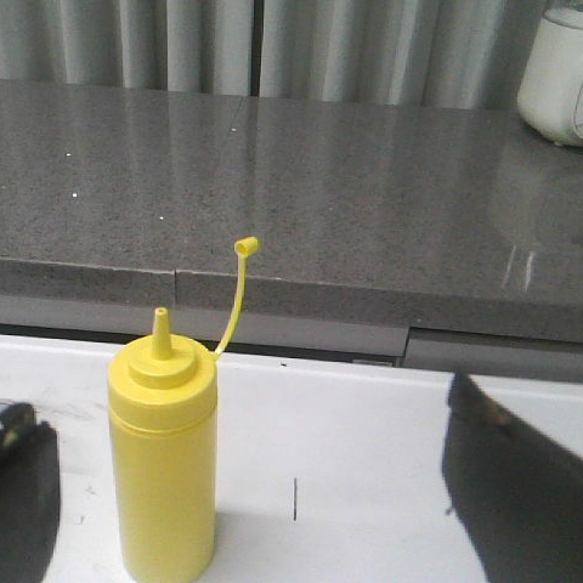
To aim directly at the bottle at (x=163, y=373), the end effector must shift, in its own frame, down.
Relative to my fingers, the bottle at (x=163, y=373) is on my left.
